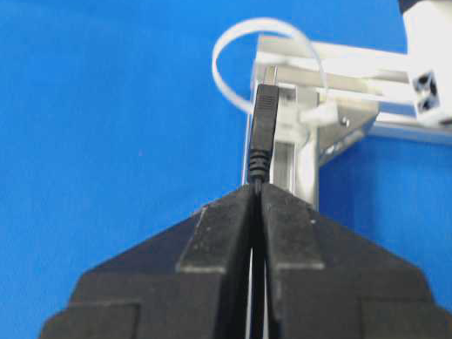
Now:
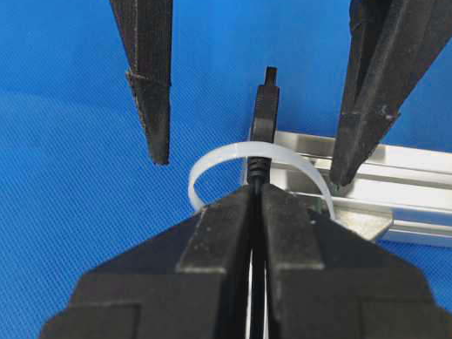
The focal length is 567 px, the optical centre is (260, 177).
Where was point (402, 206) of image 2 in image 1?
[387, 99]
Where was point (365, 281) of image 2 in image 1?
on the gripper
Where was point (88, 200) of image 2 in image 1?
[122, 99]
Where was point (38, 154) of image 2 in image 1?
[79, 62]
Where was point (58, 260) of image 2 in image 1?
[100, 143]
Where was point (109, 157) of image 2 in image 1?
[139, 65]
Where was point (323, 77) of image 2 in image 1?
[323, 4]
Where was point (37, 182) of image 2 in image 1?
[79, 83]
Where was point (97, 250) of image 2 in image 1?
[132, 137]
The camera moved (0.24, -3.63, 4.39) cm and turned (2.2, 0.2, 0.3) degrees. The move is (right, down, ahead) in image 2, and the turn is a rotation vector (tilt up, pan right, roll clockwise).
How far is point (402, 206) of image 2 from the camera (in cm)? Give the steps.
In image 1: (387, 99)
Lens distortion: small
Corrected for the turn = (387, 99) rotated by (-2.2, -0.2, -0.3) degrees = (384, 120)
Parallax in y = 120 − 206 = -86 px
Pixels from centre = 120 − 177 = -57 px
Depth = (focal length × move down − pixels from centre × move ahead) ÷ parallax = (567 × (-3.63) − (-57) × 4.39) ÷ (-86) = (-2058.21 − (-250.23)) ÷ (-86) = -1807.98 ÷ (-86) = 21.0 cm
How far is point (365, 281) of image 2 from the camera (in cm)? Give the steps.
In image 1: it moves with the camera, so can't triangulate
Depth ≈ 8.8 cm
